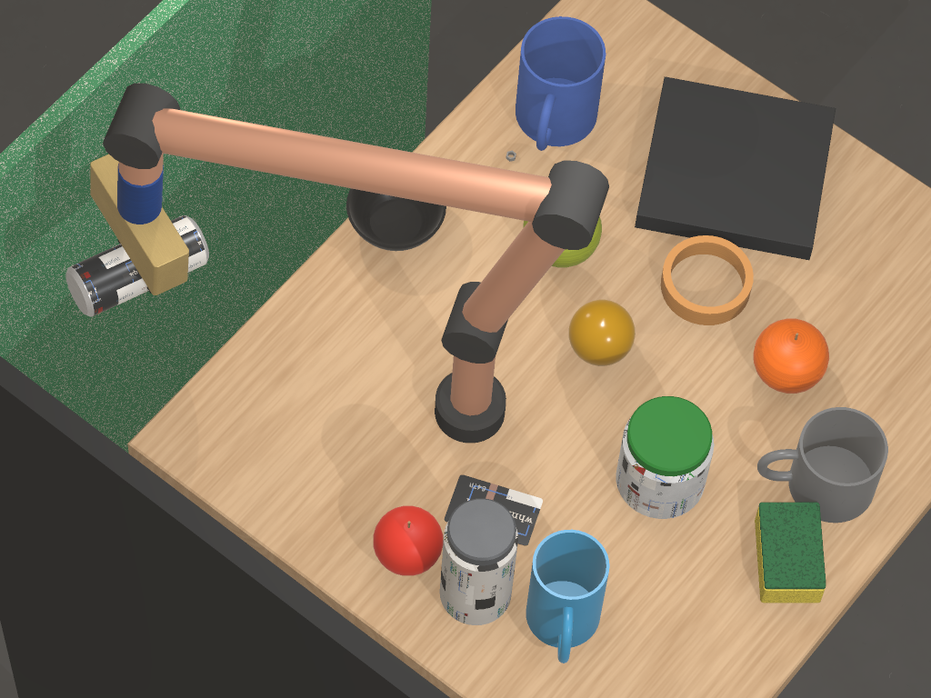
Compute the depth difference, the surface at (x=879, y=106) minus the sponge at (x=790, y=552). In m, please. Roughly is fine. Leave out the unit. Answer: 1.1
Estimate how far the jar at (x=478, y=562) lies from the sponge at (x=790, y=552) in the physical scene. In m, please. Roughly is fine. Leave out the unit. Answer: 0.3
Camera-to-jar at (x=478, y=562) range (m)? Roughly is fine. Leave out the unit. Answer: 2.8
Please tell me the depth of the surface at (x=781, y=254) as seen from the camera. In m, please. Roughly is fine. Leave out the unit. Answer: 3.1
Tell me the distance between the camera and the surface at (x=121, y=252). In m, please. Roughly is fine. Leave out the unit. Answer: 2.9
Need the farther of the surface at (x=119, y=311) and the surface at (x=644, y=485) from the camera. Answer: surface at (x=119, y=311)
How far from the camera would you say the surface at (x=425, y=551) is (m)? Roughly is fine. Leave out the unit. Answer: 2.9
I'd like the distance from the camera to the surface at (x=725, y=509). In m, please. Roughly is fine. Leave out the unit. Answer: 3.0
